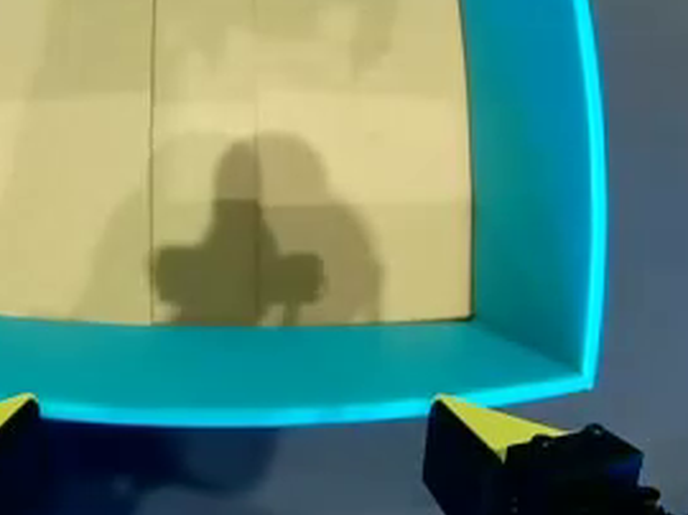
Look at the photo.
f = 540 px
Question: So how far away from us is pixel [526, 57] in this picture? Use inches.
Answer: Pixel [526, 57] sits about 10.8 inches away.

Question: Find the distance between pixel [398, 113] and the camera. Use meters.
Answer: Roughly 0.345 meters from the viewpoint.

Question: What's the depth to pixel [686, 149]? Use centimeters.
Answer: Its depth is about 40.9 centimeters.

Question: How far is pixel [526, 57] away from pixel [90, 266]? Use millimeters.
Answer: 291 millimeters

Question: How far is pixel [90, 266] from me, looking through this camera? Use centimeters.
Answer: Somewhere near 31.5 centimeters.

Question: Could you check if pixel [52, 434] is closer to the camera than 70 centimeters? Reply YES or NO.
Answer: YES

